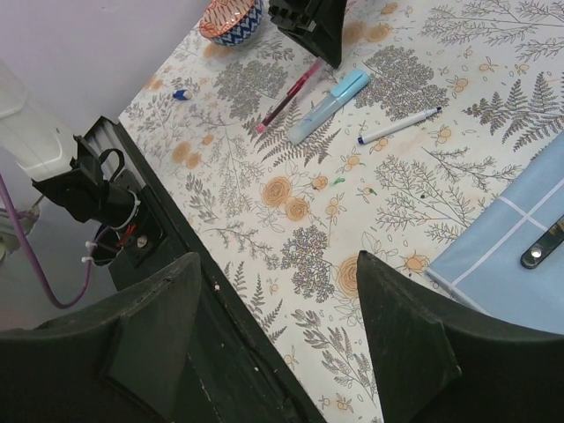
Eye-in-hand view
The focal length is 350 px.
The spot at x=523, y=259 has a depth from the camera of 0.258 metres.
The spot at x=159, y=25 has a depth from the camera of 0.697 metres.
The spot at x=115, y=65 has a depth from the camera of 0.696 metres.
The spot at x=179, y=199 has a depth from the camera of 0.507 metres.
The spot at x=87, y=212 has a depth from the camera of 0.475 metres.
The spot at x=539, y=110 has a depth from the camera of 0.300 metres.
